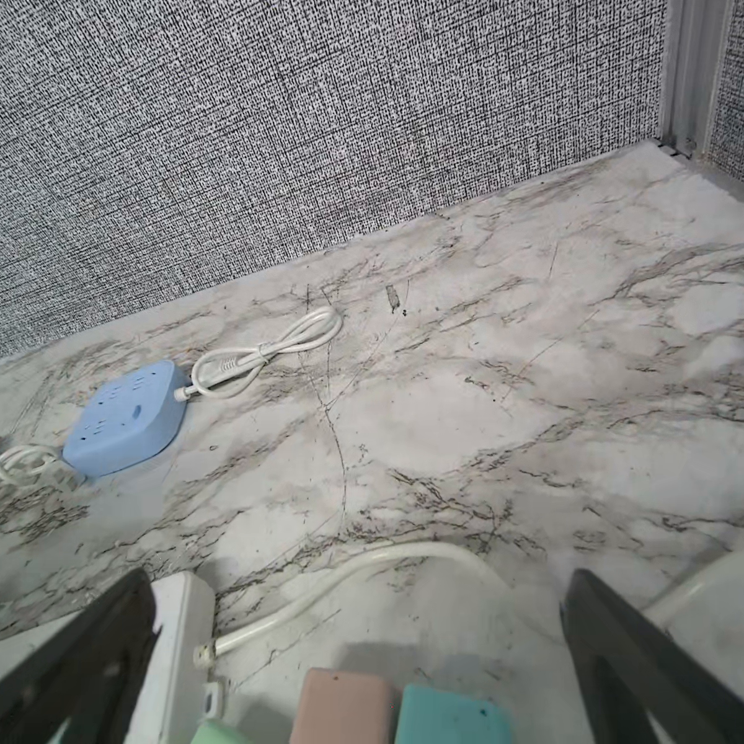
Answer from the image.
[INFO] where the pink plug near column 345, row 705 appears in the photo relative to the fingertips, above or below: Below.
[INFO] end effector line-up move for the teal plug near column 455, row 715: Right by 1.3 inches, down by 3.8 inches.
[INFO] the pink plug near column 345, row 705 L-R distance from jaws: Left by 0.4 inches.
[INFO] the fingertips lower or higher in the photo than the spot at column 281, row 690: Higher.
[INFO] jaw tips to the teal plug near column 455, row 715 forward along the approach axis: 0.9 inches.
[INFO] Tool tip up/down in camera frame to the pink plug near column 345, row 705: Down.
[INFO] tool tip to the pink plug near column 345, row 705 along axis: 1.3 inches.
